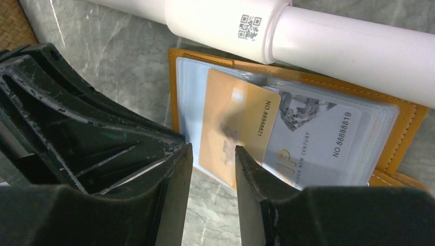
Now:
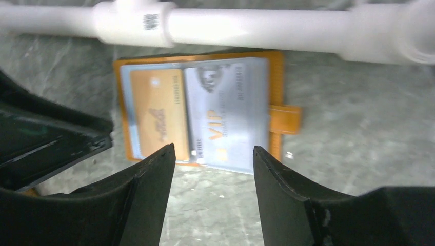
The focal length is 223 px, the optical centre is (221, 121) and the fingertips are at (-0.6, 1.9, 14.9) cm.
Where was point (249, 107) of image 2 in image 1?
[343, 169]
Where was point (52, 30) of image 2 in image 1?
[115, 4]
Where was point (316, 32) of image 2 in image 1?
out of view
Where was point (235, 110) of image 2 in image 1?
[320, 164]
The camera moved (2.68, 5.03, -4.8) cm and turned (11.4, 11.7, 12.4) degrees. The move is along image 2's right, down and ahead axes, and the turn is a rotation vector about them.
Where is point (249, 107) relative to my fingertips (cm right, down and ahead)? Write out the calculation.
In image 1: (343, 169)
Lens distortion: small
Without the rotation = (343, 169) rotated by (-11.4, -11.7, -12.4) degrees = (305, 189)
Shift in y = 189 - 107 = 82 px
Pixels from centre = 189 - 121 = 68 px
Depth = (focal length * move down - pixels from centre * move ahead) / shift = (223 * 5.03 - 68 * (-4.8)) / 82 = (1121.69 - (-326.4)) / 82 = 1448.09 / 82 = 17.7 cm
Right of the camera = (x - centre x) * depth / focal length = (249 - 221) * 17.7 / 223 = 2.2 cm
Down from the camera = (y - centre y) * depth / focal length = (107 - 121) * 17.7 / 223 = -1.1 cm
Offset = (right, down, depth) - fingertips = (2.2, -1.1, 17.7) - (-0.6, 1.9, 14.9) = (2.8, -3.0, 2.8) cm
Is that point where the fingertips would close? no
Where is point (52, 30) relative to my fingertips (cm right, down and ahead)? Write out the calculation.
In image 1: (115, 4)
Lens distortion: small
Without the rotation = (115, 4) rotated by (-11.4, -11.7, -12.4) degrees = (43, 75)
Shift in y = 75 - 30 = 45 px
Pixels from centre = 75 - 121 = -46 px
Depth = (focal length * move down - pixels from centre * move ahead) / shift = (223 * 5.03 - (-46) * (-4.8)) / 45 = (1121.69 - 220.8) / 45 = 900.89 / 45 = 20.0 cm
Right of the camera ~ -15.4 cm
Down from the camera ~ -8.3 cm
Offset = (right, down, depth) - fingertips = (-15.4, -8.3, 20.0) - (-0.6, 1.9, 14.9) = (-14.8, -10.2, 5.1) cm
Is that point where the fingertips would close? no
